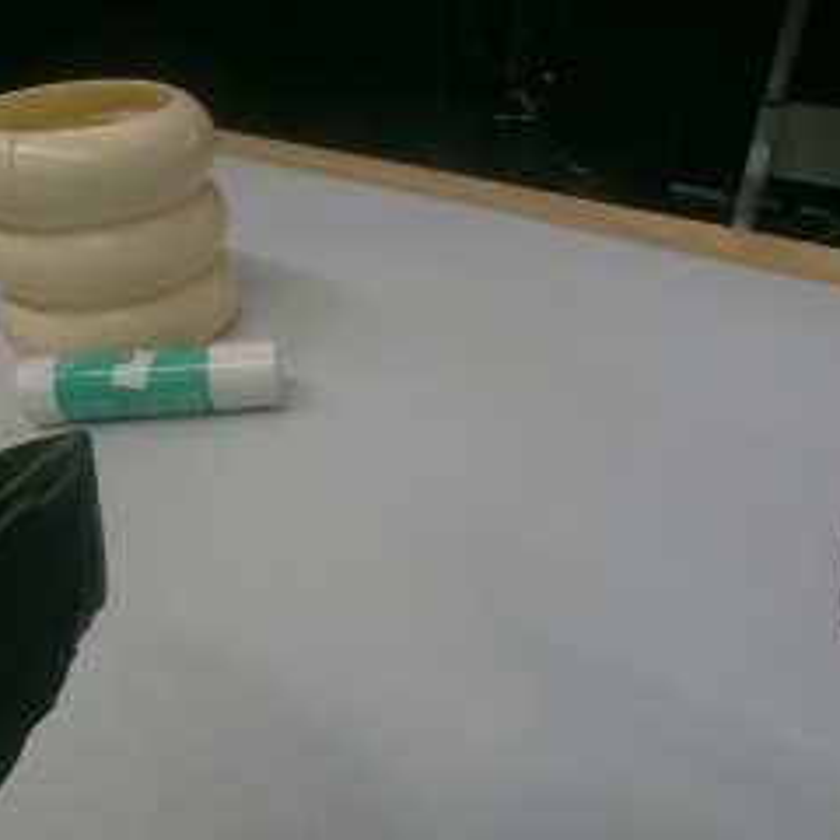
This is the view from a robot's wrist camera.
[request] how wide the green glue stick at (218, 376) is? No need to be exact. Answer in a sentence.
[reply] The width of the green glue stick at (218, 376) is 1 in.
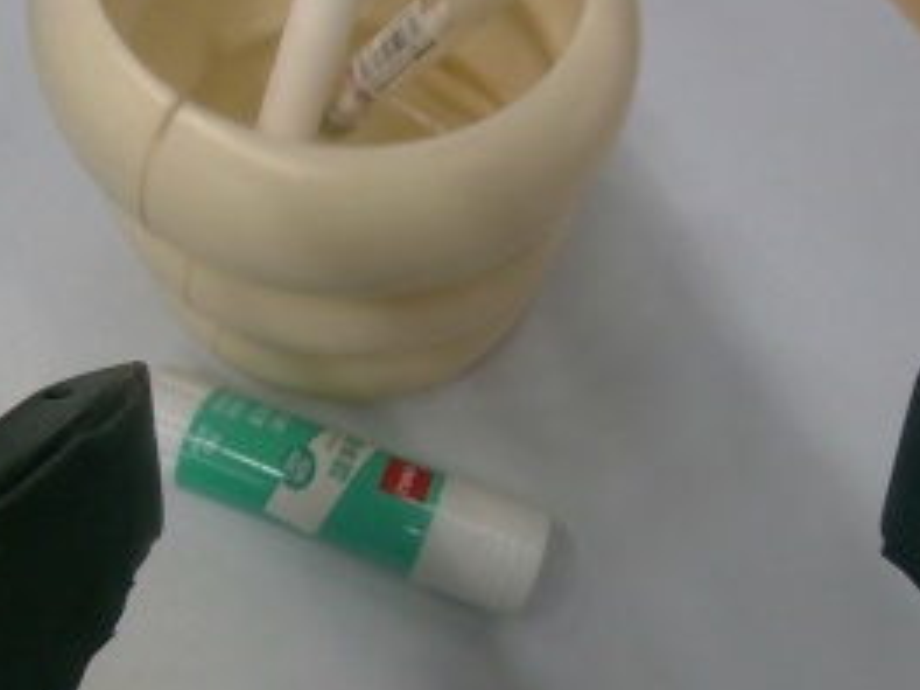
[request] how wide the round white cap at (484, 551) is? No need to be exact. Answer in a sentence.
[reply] The width of the round white cap at (484, 551) is 1 in.
